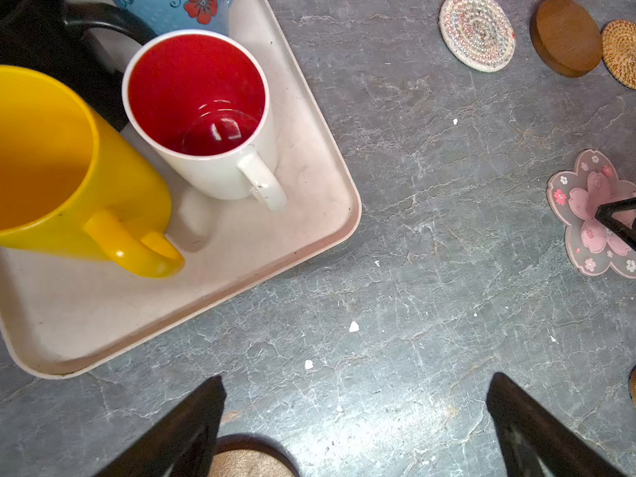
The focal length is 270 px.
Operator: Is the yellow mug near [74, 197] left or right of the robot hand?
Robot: left
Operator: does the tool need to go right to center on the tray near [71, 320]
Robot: Nope.
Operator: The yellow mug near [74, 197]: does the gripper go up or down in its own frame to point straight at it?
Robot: up
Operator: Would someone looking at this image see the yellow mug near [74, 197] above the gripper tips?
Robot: Yep.
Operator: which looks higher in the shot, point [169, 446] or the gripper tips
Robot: The gripper tips.
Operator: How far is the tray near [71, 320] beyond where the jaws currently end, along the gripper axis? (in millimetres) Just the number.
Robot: 92
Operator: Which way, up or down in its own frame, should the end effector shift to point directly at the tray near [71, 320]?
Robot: down
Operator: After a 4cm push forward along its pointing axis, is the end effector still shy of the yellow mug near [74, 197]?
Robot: Yep.
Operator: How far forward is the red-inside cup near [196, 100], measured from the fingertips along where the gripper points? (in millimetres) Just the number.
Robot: 179
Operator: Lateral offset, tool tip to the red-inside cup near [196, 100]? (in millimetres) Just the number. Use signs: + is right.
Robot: -126
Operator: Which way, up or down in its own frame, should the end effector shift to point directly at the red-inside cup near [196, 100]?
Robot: up
